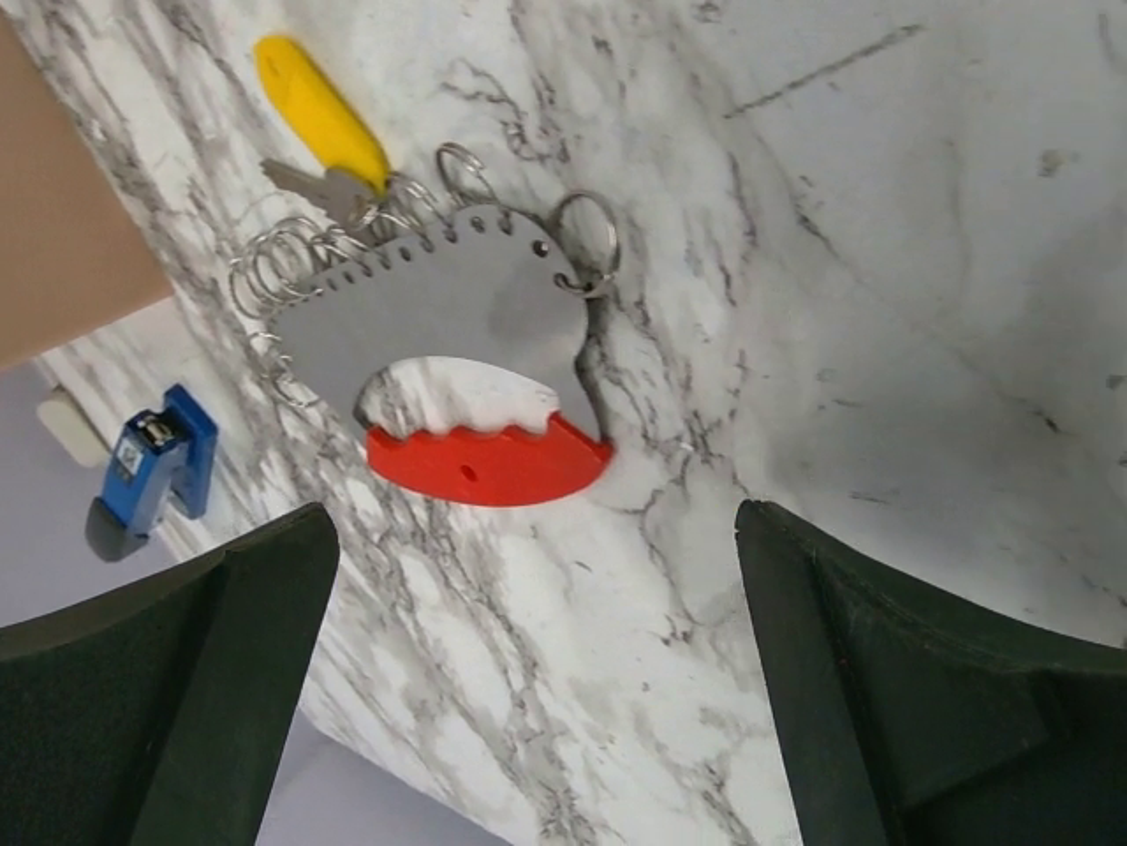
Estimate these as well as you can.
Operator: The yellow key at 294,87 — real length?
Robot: 0.048 m
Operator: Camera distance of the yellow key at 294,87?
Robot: 0.173 m
